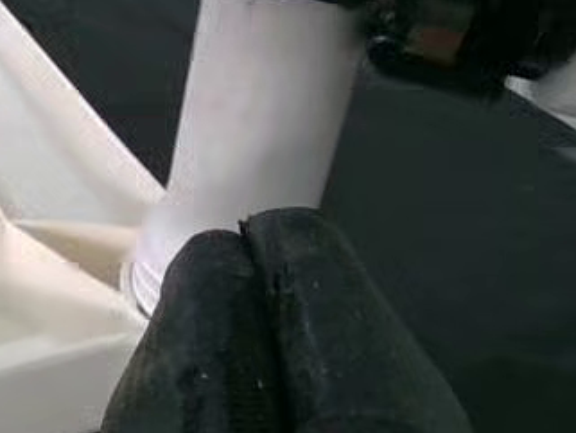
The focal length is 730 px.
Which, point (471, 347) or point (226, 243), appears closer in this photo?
point (226, 243)

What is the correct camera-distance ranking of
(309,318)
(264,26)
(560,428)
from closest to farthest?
(309,318) < (264,26) < (560,428)

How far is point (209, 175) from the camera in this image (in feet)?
0.535

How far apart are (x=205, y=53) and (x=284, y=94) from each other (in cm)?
2.0

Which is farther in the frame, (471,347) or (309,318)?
(471,347)

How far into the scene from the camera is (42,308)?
16.8 centimetres

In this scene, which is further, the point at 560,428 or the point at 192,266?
the point at 560,428

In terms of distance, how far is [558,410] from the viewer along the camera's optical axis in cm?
24.6

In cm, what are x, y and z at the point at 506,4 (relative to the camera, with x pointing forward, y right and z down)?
(12.6, 3.6, -3.5)

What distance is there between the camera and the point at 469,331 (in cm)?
27.0

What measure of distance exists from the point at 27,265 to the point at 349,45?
8.9cm

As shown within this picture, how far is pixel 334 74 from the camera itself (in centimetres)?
15.3

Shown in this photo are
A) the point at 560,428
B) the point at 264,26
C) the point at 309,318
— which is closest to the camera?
the point at 309,318

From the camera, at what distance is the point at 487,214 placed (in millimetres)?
350

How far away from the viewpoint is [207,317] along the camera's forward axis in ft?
0.234

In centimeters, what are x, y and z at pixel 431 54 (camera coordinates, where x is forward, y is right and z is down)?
(13.3, 2.5, -2.9)

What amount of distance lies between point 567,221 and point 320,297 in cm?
32.0

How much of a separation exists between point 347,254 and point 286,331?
0.015m

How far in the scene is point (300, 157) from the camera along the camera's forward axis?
0.527ft

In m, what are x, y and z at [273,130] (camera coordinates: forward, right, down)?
(0.155, -0.003, -0.018)

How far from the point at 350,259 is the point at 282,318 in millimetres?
12

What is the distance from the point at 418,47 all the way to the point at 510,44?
0.62 inches

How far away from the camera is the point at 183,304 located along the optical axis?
0.243 ft
